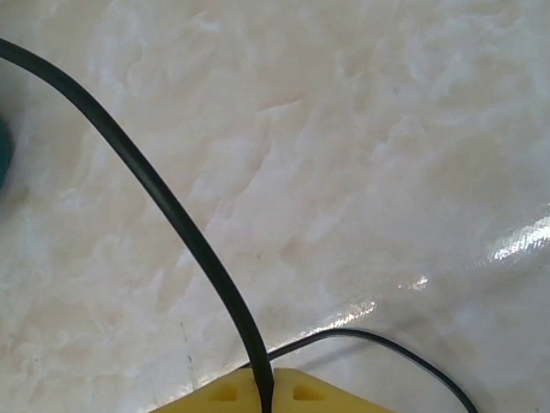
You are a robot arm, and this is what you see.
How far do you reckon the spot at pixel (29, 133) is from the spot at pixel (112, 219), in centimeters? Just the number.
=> 8.2
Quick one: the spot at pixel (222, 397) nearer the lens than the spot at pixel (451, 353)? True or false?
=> true
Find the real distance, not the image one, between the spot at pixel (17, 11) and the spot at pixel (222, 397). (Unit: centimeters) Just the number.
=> 30.3
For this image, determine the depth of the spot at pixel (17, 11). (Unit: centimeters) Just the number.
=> 29.0
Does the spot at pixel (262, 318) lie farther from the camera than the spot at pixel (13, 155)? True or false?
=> false
